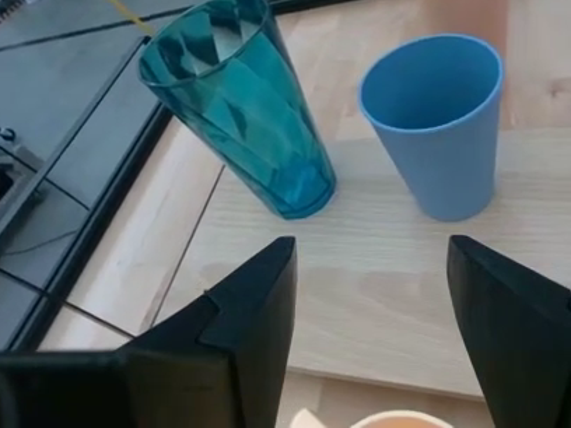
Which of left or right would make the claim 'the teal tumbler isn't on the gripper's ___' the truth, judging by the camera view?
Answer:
Right.
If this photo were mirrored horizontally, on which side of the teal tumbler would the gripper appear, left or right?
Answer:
Left.
